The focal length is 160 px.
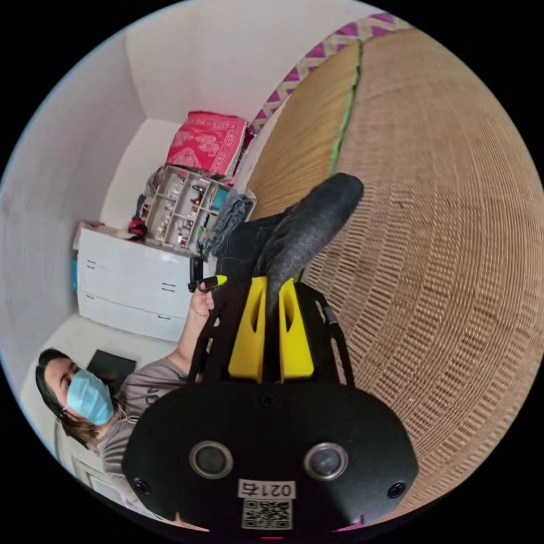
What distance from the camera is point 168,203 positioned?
7.696 ft

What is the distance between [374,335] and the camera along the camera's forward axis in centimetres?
15.8

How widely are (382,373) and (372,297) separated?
91mm

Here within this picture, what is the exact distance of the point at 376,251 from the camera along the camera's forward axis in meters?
0.182

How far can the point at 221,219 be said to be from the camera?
0.744 metres

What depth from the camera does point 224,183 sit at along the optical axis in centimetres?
238.0

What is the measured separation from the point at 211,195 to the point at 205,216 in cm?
40.0

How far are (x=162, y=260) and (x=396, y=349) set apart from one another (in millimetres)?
2768

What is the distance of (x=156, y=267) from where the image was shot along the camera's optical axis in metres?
2.128

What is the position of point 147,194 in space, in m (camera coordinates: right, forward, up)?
(-2.214, 2.056, 1.437)

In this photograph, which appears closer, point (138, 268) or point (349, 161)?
point (349, 161)

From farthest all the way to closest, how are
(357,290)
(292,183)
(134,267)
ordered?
(134,267)
(292,183)
(357,290)

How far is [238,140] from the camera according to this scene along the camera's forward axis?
1.929m

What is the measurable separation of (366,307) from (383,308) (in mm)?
24

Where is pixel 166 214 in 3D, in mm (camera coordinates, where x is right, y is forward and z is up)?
(-1953, 2408, 1126)

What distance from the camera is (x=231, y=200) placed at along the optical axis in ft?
2.351

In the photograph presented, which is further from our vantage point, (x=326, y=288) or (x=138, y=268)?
(x=138, y=268)

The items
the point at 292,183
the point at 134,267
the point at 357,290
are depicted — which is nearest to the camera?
the point at 357,290

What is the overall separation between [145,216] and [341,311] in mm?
3204

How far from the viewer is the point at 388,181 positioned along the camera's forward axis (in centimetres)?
17.5

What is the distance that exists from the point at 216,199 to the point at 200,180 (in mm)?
458

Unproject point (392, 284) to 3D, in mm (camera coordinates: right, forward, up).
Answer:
(136, 155, -9)

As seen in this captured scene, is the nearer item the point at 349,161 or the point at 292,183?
the point at 349,161
